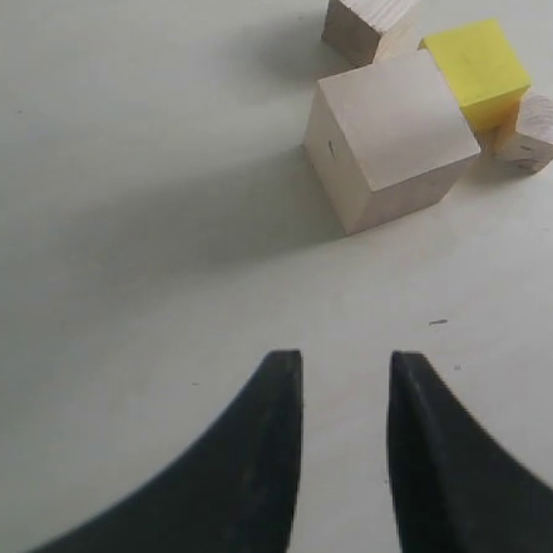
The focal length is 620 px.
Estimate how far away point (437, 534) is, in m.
0.088
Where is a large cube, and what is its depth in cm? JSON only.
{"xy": [389, 141], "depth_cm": 37.3}
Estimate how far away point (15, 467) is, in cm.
34.8
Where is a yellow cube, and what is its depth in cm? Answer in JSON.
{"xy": [483, 72], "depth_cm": 42.8}
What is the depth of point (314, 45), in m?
0.486
